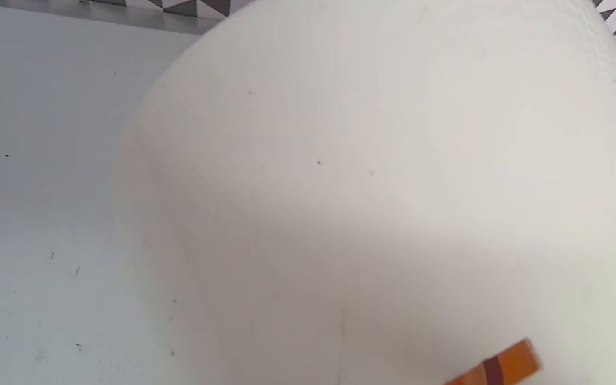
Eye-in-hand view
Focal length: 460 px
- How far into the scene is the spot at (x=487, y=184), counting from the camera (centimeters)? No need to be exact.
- Around 11 cm
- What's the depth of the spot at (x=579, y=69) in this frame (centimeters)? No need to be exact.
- Around 13 cm
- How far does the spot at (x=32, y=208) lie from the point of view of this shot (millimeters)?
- Around 333 mm
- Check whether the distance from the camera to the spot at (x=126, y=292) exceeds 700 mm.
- No
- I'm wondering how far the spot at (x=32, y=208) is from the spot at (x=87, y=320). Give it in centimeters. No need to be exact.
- Around 8 cm
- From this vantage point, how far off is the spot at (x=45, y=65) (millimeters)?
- Around 381 mm
